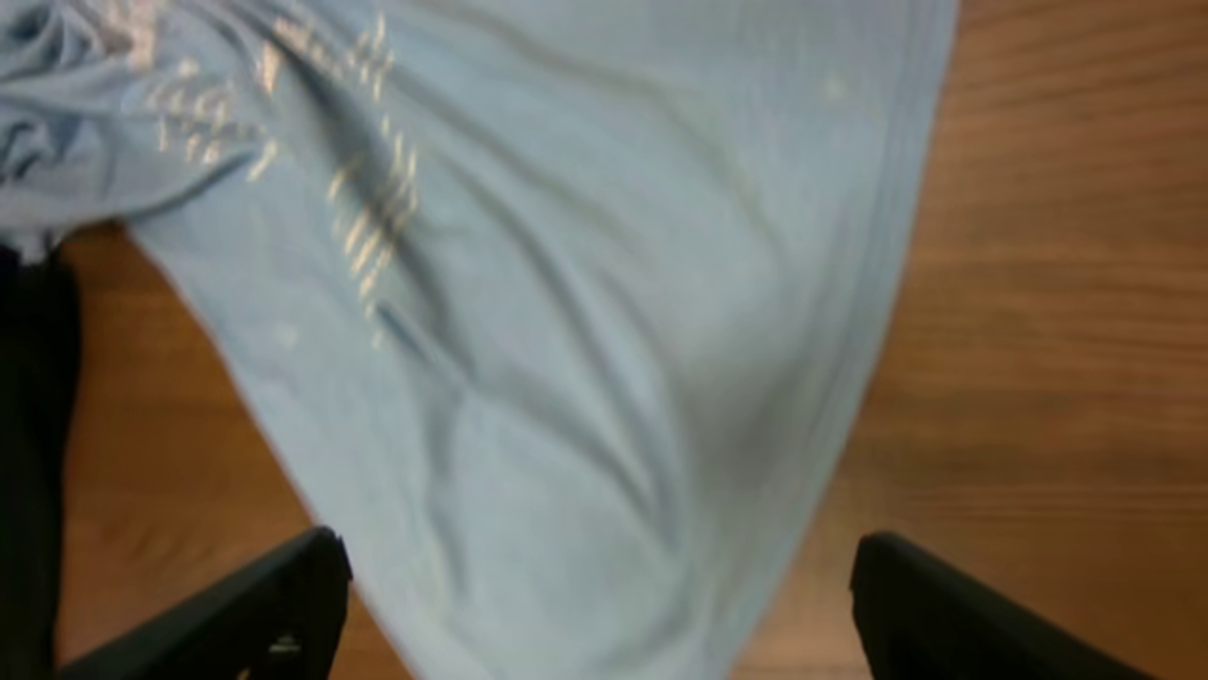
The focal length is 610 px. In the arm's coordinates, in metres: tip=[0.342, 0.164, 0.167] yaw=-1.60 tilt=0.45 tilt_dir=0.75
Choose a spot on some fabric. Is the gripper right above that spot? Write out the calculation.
Fabric: pixel (552, 352)
Spot straight below the gripper: (734, 376)
Error right in the picture ≈ -0.085 m
Error up in the picture ≈ 0.006 m
Picture right, in the arm's axes = (cos(yaw), sin(yaw)) = (cos(-1.60), sin(-1.60)) = (-0.029, -1.000)
Picture up, in the arm's axes = (-sin(yaw), cos(yaw)) = (1.000, -0.029)
Move = error right · picture right + error up · picture up = -0.085 · (-0.029, -1.000) + 0.006 · (1.000, -0.029) = (0.008, 0.085) m
Target = tip + move = (0.342, 0.164) + (0.008, 0.085) = (0.350, 0.249) m
Distance to move = √(0.008² + 0.085²) = 0.085 m
Lined up (within 0.02 m)? 0.085 ≥ 0.02, so no
